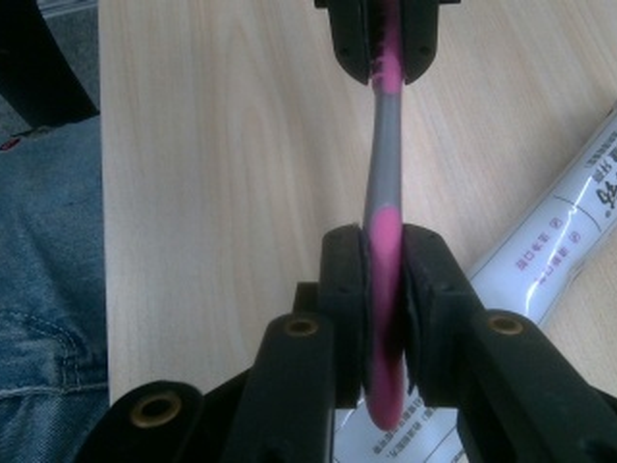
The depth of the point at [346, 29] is 10.3 cm.
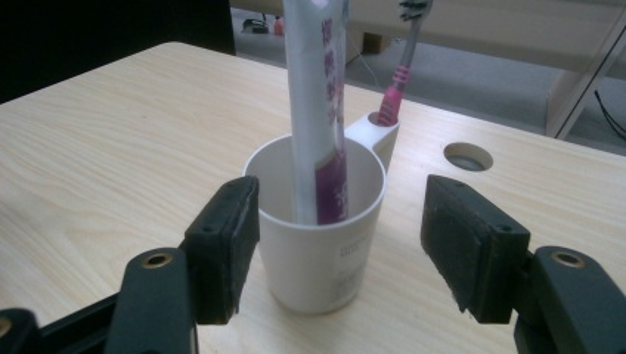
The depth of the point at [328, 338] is 20.0 cm.
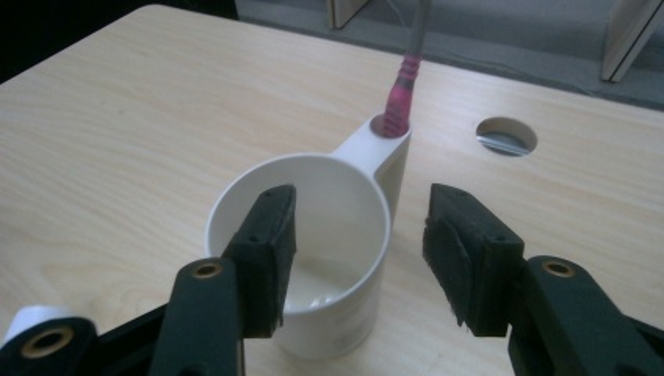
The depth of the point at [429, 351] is 19.2 cm.
